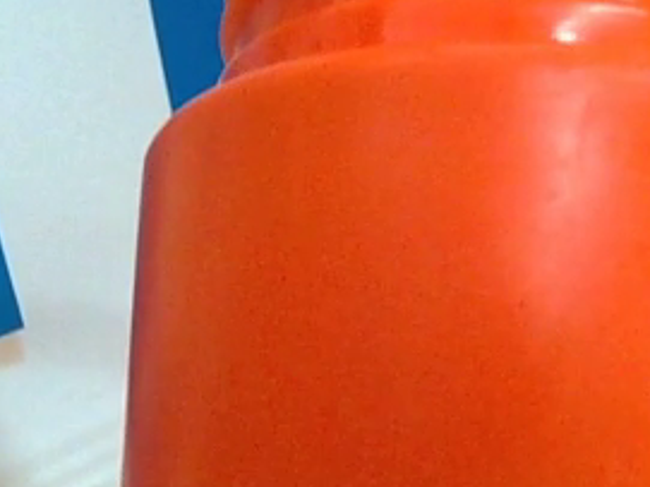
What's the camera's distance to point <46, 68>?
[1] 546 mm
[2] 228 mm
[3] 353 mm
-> 1
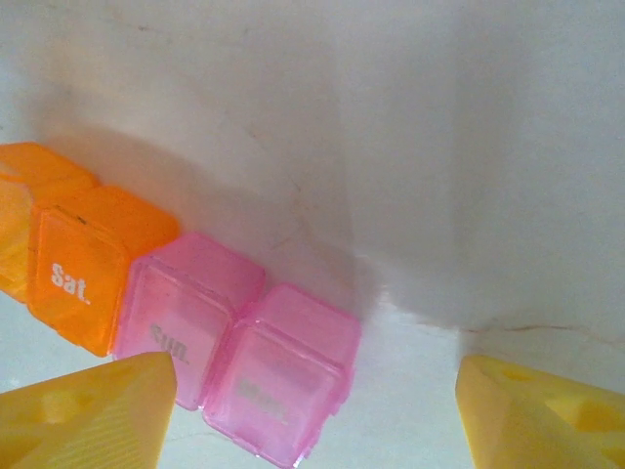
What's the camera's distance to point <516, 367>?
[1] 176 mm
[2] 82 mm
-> 2
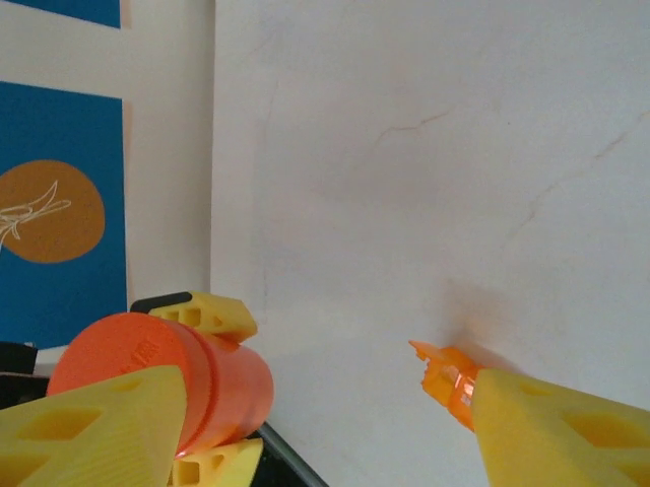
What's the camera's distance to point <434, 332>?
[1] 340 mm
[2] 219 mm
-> 1
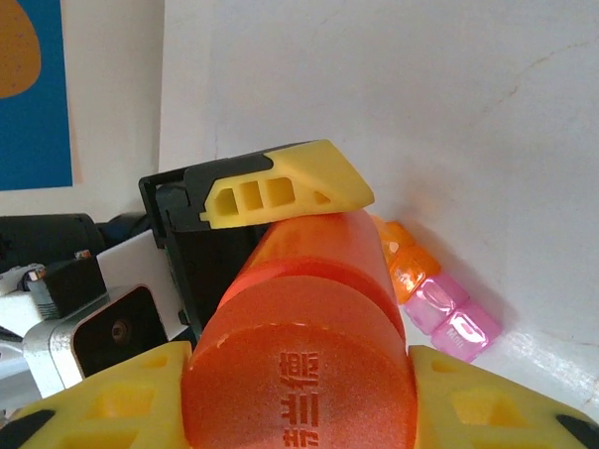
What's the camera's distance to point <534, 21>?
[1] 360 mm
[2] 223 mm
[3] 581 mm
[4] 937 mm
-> 2
